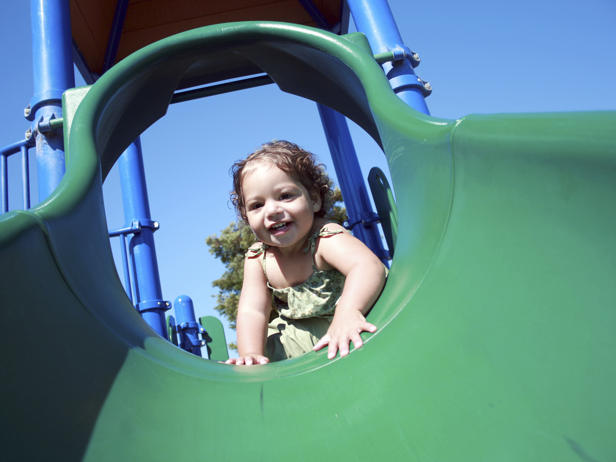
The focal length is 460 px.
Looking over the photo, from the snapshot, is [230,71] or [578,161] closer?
[578,161]

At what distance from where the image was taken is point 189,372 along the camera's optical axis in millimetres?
796

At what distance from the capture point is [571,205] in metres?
0.61

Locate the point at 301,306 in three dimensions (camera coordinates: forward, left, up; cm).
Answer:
(137, 2, -23)

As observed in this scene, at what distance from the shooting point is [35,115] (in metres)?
1.62

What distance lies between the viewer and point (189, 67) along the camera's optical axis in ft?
4.58

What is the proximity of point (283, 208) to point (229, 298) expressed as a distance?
7.15m

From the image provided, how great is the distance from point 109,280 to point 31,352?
0.98 ft

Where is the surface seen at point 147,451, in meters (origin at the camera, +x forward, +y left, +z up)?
(0.62, 0.22, -0.30)

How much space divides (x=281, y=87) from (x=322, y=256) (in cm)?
60

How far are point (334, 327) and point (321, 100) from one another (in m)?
0.85

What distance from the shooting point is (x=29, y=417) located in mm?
592

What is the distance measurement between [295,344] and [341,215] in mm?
6534

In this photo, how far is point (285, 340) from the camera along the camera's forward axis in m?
1.40

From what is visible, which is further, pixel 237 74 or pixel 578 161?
pixel 237 74

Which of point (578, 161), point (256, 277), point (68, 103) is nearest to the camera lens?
point (578, 161)

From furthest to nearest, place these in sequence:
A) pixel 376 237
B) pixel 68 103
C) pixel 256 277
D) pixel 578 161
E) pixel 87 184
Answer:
pixel 376 237, pixel 256 277, pixel 68 103, pixel 87 184, pixel 578 161

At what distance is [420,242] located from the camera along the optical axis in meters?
0.84

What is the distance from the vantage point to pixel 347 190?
2594 millimetres

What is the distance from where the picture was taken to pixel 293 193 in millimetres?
1313

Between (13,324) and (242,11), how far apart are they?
3183 millimetres

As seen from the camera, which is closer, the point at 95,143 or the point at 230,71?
the point at 95,143

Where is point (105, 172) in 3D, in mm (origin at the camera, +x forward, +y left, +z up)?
(1297, 579, 166)
